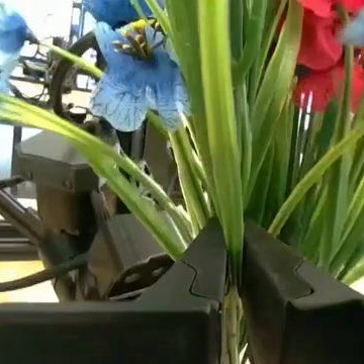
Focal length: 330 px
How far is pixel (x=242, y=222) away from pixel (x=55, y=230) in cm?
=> Roughly 17.5 cm in a straight line.
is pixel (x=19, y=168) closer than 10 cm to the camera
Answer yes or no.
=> no
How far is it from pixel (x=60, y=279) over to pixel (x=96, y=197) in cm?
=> That's roughly 5.8 cm.
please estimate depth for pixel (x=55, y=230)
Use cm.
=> The camera is 23.5 cm from pixel (x=55, y=230).
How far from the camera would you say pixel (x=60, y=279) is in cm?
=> Its depth is about 22.2 cm.
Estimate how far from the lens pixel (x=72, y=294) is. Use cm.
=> I'd estimate 21.5 cm.
